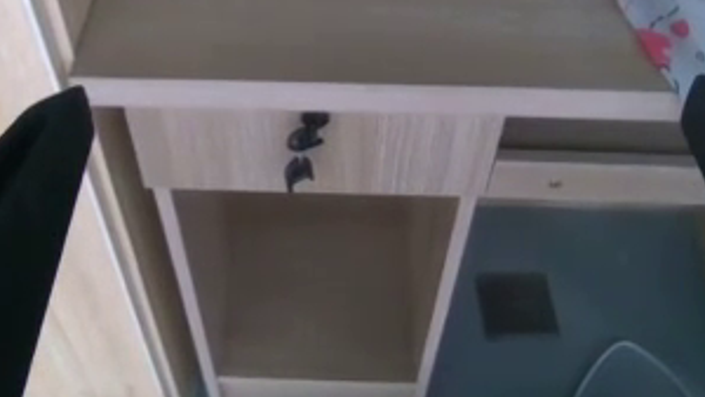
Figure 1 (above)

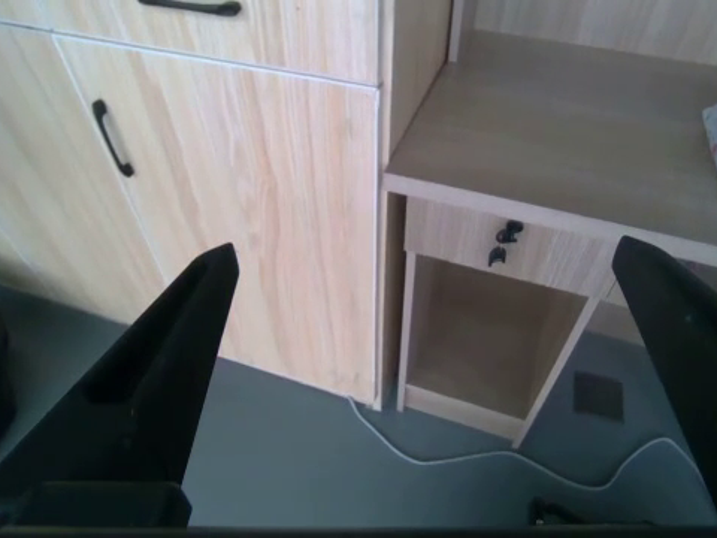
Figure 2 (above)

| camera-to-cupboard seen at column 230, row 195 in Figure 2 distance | 73 cm. |
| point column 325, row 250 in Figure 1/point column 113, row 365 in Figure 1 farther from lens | Point column 325, row 250 in Figure 1. |
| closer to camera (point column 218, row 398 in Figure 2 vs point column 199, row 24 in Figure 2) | Point column 199, row 24 in Figure 2. |
